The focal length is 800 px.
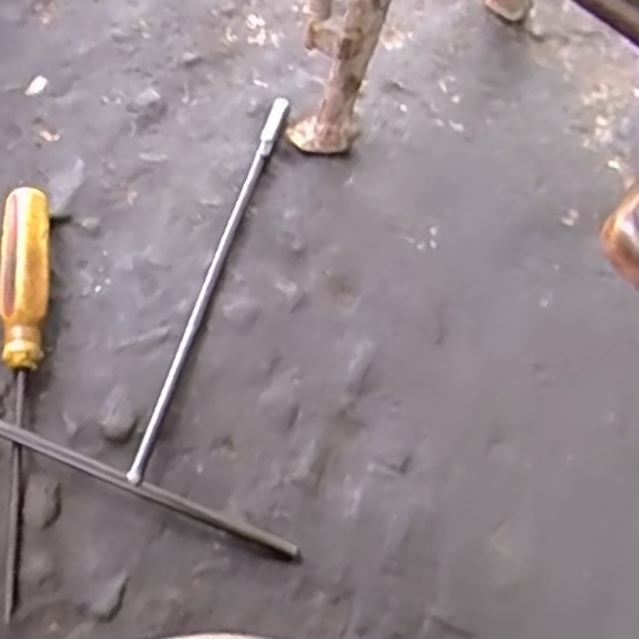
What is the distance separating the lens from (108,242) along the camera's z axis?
20.15 inches

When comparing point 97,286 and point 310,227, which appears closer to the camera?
point 97,286

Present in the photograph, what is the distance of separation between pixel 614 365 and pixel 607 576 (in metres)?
0.128

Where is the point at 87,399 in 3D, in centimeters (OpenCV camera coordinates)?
(-13.9, 4.7, 46.8)

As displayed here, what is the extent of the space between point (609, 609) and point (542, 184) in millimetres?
272

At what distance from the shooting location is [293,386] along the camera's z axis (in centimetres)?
50.0

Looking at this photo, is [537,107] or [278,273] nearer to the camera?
[278,273]

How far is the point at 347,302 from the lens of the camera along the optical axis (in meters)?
0.529

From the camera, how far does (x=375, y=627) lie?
0.459 meters

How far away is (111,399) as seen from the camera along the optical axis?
471 mm

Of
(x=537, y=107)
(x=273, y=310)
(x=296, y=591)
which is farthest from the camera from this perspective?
(x=537, y=107)

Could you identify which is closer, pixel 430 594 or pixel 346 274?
pixel 430 594

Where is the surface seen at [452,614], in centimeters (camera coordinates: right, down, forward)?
(7.0, 15.9, 47.0)

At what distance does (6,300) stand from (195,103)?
21.3 cm

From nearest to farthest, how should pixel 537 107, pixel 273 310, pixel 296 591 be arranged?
pixel 296 591, pixel 273 310, pixel 537 107

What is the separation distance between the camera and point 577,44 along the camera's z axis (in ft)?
2.133

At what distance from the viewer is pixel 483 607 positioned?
47.5 cm

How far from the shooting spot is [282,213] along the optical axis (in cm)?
55.1

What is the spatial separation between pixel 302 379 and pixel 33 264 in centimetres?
17.9

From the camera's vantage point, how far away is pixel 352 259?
0.541 metres

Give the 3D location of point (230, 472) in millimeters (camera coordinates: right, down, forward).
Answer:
(-54, 89, 477)

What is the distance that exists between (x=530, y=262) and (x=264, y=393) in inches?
8.08

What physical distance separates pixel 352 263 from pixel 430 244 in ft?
0.186
